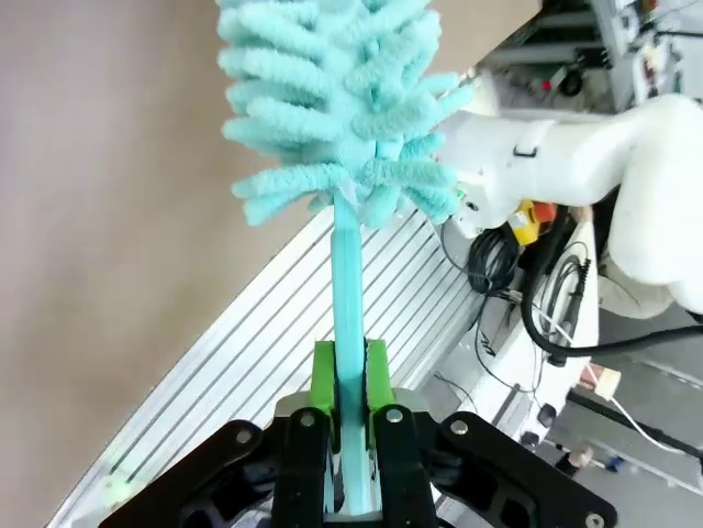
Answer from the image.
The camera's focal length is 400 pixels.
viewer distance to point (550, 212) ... 66.9 cm
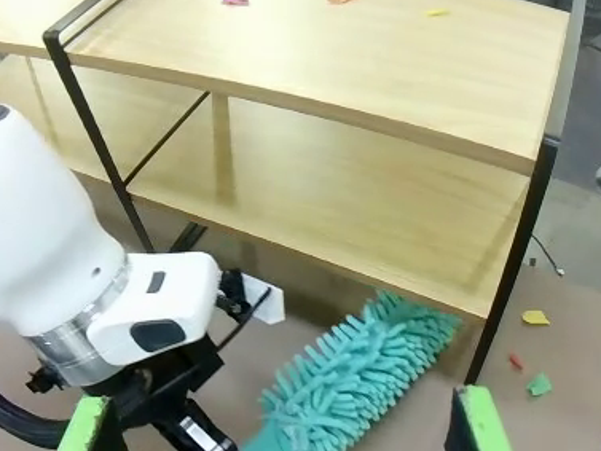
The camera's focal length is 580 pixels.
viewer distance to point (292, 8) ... 46.0 cm
